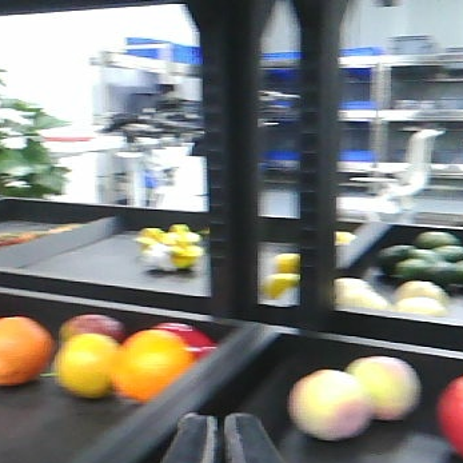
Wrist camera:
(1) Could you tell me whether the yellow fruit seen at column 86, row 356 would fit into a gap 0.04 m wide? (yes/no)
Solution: No.
